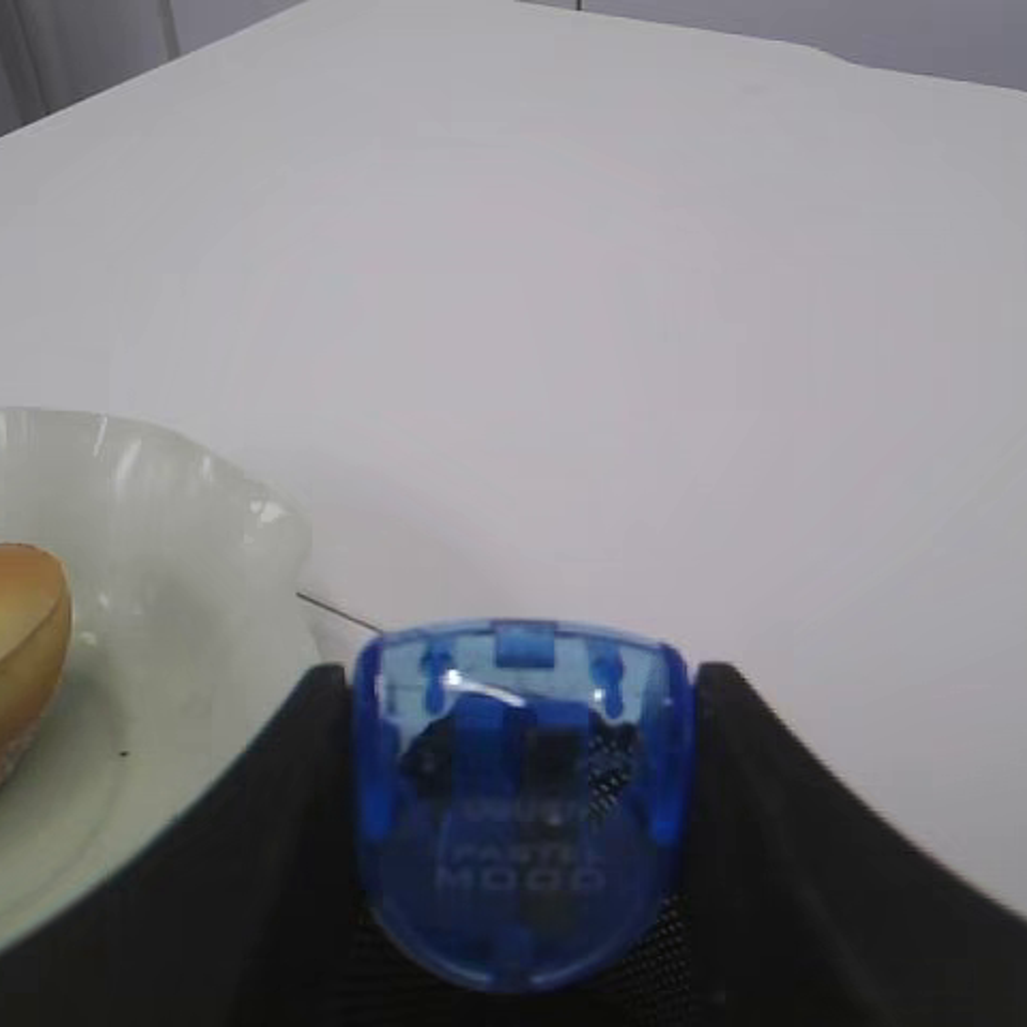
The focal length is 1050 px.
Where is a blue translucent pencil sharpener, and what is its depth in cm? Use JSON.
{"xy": [523, 747], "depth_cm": 10.2}
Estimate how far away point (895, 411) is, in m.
0.423
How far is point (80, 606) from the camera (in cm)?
33.2
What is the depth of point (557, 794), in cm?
10.3
